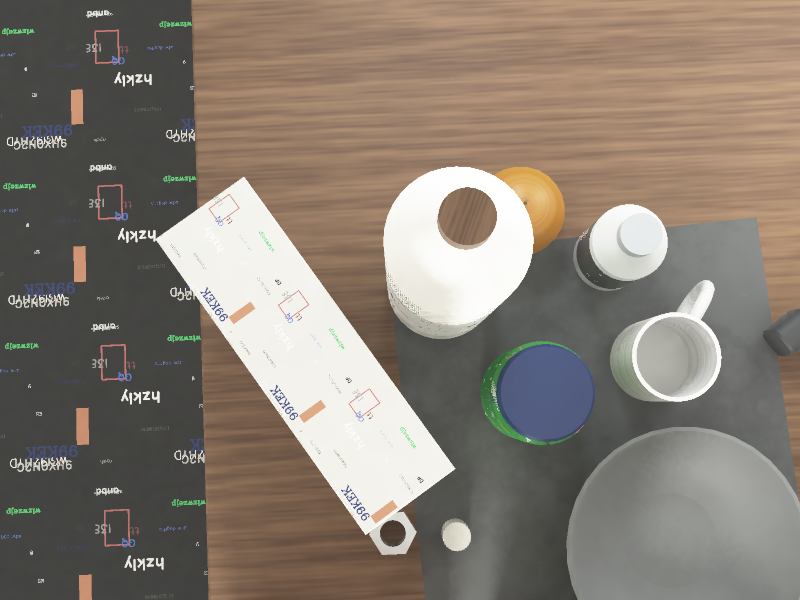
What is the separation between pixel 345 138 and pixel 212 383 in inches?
8.99

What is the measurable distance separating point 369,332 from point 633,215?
0.234 m

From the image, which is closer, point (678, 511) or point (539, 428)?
point (539, 428)

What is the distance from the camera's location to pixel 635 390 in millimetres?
773

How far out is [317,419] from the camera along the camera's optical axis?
53.6 centimetres

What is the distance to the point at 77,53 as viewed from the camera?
5.939 feet

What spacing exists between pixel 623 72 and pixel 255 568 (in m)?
0.505

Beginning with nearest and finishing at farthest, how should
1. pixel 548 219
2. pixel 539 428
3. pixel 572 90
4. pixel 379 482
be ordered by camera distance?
pixel 379 482 < pixel 539 428 < pixel 548 219 < pixel 572 90

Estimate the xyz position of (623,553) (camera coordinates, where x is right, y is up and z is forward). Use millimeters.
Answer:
(177, -200, 796)

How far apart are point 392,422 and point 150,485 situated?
51.10 inches

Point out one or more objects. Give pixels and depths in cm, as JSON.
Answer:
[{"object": "bottle", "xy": [454, 250], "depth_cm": 53.1}]

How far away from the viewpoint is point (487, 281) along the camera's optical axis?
1.845ft

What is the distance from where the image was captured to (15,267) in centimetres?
177.2

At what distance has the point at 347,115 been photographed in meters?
0.835

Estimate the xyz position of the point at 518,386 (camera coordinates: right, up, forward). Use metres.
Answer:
(0.082, -0.060, 0.695)

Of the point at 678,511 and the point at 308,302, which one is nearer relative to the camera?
the point at 308,302

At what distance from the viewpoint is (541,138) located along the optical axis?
83.3cm

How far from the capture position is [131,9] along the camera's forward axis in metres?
1.819
